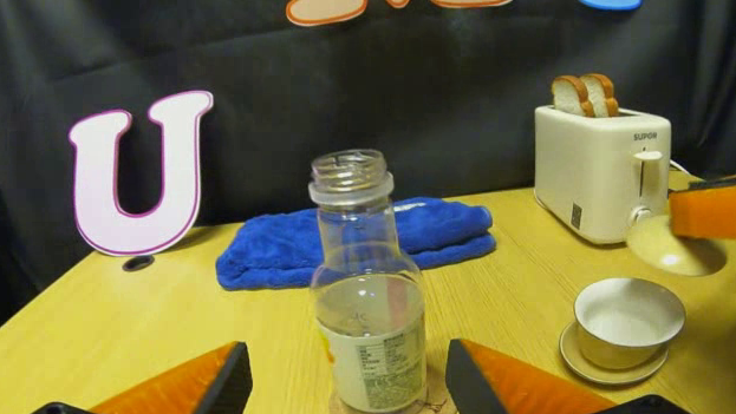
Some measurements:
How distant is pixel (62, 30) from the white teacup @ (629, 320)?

The real-world distance between the white teacup @ (629, 320) and pixel (62, 30) is approximately 835 mm.

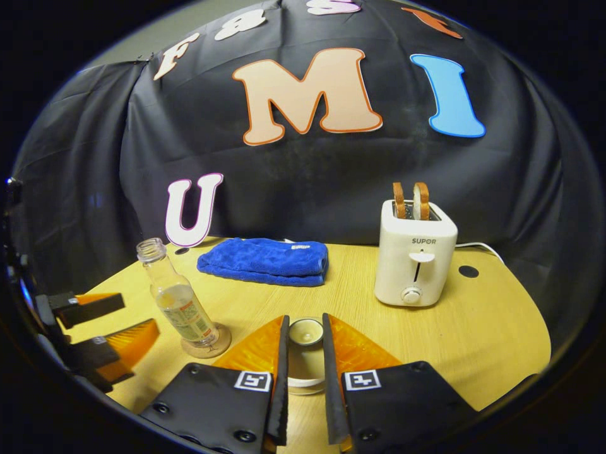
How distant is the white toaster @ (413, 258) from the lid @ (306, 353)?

The real-world distance between the lid @ (306, 353) and the white toaster @ (413, 258) is approximately 209 mm.

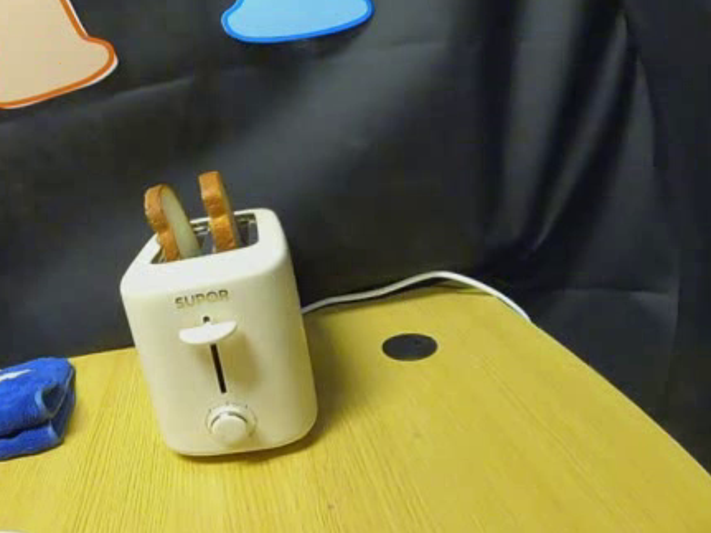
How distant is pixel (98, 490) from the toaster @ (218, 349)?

The real-world distance between the toaster @ (218, 349) and pixel (98, 490) is approximately 163 mm.

